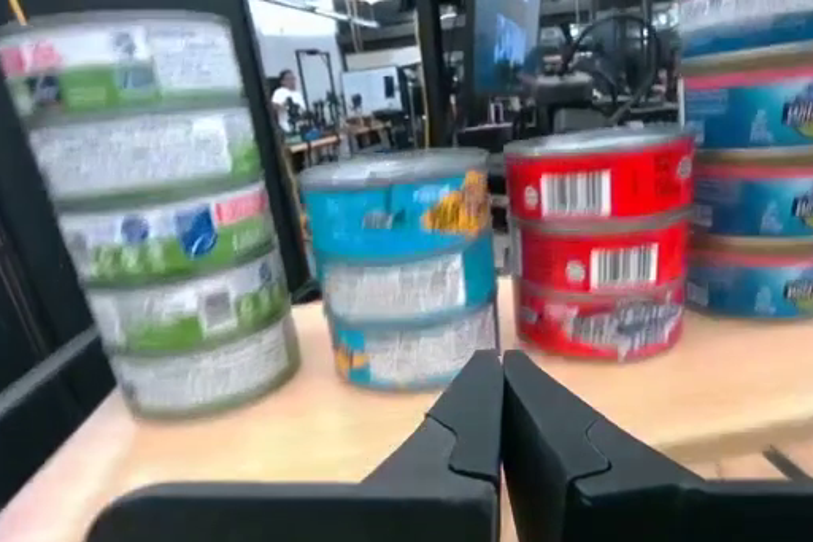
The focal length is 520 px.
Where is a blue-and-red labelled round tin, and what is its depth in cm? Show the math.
Position in the image: (783, 96)
Endpoints: (785, 45), (795, 145)
Apparent span = √((795 - 785)² + (145 - 45)²) = 100 px
Actual span ≈ 4.4 cm
Distance = focal length × actual span / apparent span = 520 × 4.4 / 100 = 22.9 cm
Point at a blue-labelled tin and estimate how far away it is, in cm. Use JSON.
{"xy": [399, 204], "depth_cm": 20.6}
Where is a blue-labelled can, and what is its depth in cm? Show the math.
Position in the image: (769, 191)
Endpoints: (779, 150), (786, 236)
Apparent span = √((786 - 779)² + (236 - 150)²) = 86 px
Actual span ≈ 4.2 cm
Distance = focal length × actual span / apparent span = 520 × 4.2 / 86 = 25.4 cm
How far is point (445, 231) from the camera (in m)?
0.216
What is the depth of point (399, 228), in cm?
20.9
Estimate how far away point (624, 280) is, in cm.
22.9
